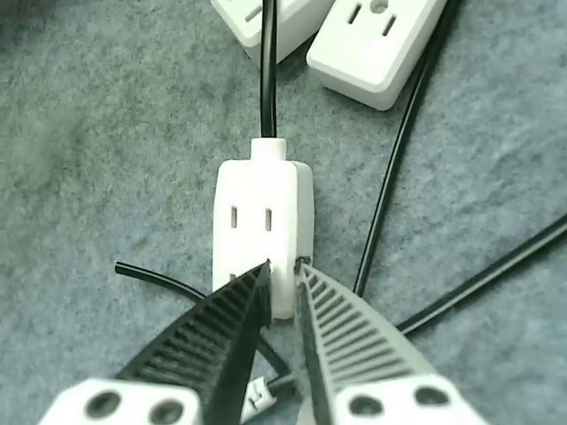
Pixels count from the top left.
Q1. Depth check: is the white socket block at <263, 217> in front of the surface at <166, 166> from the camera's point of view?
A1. yep

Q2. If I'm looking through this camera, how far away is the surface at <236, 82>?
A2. 15.7 cm

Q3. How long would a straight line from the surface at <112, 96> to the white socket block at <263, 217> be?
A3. 10.3 cm

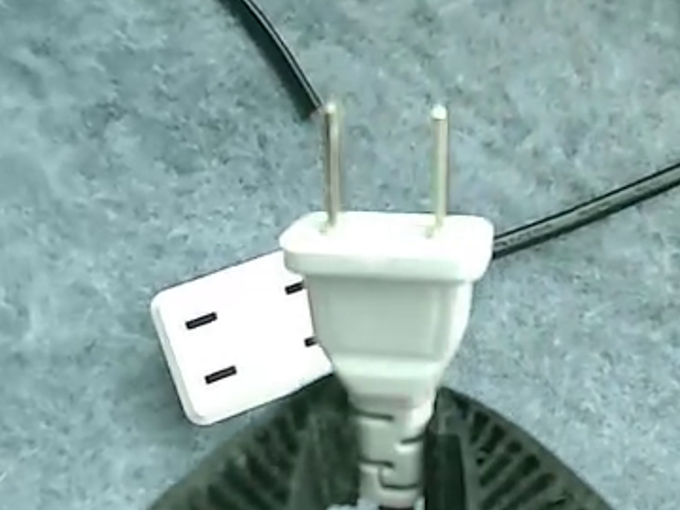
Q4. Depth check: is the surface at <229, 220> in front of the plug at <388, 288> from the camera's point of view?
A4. nope

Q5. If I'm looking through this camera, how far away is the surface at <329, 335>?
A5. 10.3 cm

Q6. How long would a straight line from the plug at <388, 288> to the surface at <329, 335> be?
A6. 1.0 cm

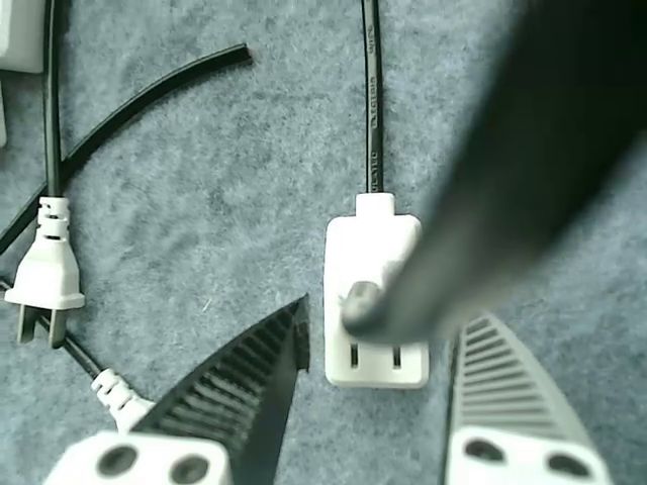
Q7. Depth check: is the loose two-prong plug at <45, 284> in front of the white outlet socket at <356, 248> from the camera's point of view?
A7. nope

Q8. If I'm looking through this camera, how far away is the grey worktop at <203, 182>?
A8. 15.6 cm

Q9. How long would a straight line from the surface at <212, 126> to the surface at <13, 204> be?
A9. 8.3 cm

